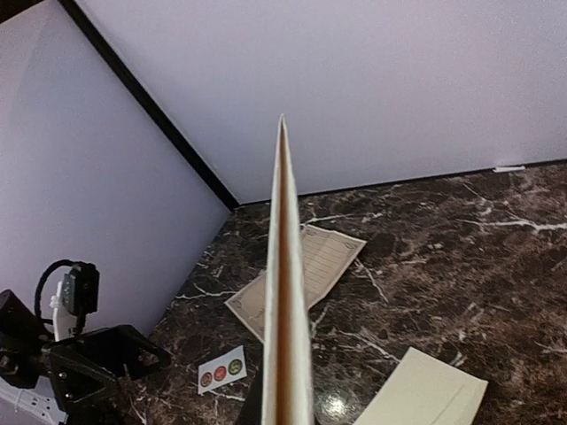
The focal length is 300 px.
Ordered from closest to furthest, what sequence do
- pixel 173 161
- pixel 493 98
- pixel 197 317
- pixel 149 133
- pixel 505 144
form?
pixel 493 98, pixel 505 144, pixel 197 317, pixel 149 133, pixel 173 161

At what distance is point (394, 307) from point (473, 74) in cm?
40.4

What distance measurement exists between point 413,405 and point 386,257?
0.260 m

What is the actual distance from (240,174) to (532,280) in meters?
0.784

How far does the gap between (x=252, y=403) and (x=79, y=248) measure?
30.52 inches

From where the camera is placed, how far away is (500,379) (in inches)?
9.78

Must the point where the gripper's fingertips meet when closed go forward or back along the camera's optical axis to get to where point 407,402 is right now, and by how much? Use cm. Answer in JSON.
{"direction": "forward", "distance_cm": 20.6}

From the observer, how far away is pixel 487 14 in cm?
31.5

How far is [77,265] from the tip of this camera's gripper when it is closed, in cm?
26.1

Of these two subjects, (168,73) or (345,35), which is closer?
(345,35)

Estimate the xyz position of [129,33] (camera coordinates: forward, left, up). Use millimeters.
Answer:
(663, 396, 491)

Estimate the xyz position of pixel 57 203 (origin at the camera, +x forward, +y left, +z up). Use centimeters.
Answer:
(62.8, 54.8, 2.5)

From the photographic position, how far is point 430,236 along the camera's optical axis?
0.467 meters

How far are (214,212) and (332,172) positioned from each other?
0.441 m

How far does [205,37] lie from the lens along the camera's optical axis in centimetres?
59.2

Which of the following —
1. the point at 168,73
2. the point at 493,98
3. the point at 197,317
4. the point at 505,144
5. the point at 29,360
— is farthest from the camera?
the point at 168,73

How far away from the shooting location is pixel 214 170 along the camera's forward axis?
951mm

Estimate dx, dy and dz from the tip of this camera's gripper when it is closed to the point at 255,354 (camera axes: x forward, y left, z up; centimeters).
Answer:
(40.5, 3.5, -19.8)

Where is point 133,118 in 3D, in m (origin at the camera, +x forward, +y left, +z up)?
(0.800, 0.418, 0.280)

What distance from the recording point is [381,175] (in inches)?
25.85

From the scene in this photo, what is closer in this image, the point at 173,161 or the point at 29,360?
the point at 29,360

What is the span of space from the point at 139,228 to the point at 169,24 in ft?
1.793

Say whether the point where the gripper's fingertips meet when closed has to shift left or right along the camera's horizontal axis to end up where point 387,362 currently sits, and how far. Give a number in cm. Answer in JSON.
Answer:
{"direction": "right", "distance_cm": 15.2}

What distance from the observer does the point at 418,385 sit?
12.14 inches

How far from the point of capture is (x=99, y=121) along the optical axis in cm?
72.2

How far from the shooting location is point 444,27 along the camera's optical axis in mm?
369

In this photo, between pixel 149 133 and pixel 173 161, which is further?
pixel 173 161
